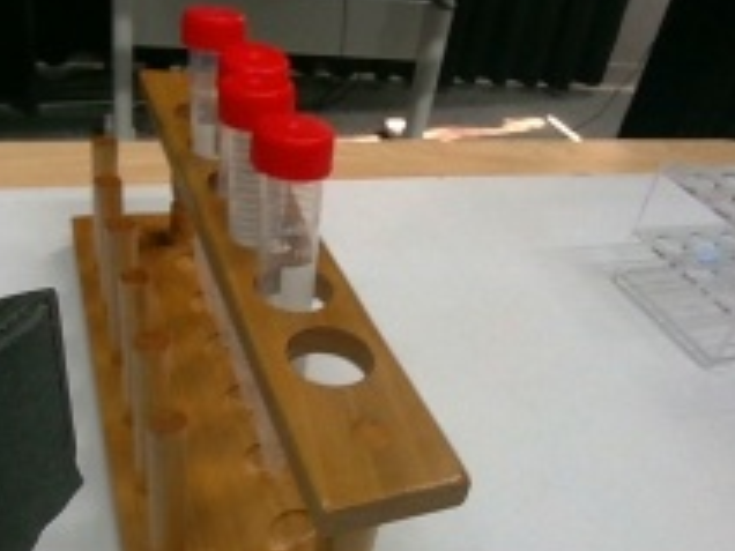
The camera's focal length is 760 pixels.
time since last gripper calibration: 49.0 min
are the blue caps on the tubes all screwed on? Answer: The caps on the tubes are red, not blue, and each tube in view has one on.
The wooden rack at <275, 396> and the spot at <36, 278>: which is further from the camera? Answer: spot at <36, 278>
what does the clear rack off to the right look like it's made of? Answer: It looks like clear plastic, probably acrylic.
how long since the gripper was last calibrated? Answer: 49.0 min
How far does the camera sit from the spot at <674, 123>? Give it in millimetres. Number only. Answer: 1594
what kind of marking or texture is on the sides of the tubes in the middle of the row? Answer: fine horizontal lines
Say the depth of the spot at <636, 469>. Give it in millimetres. Number only. Answer: 300
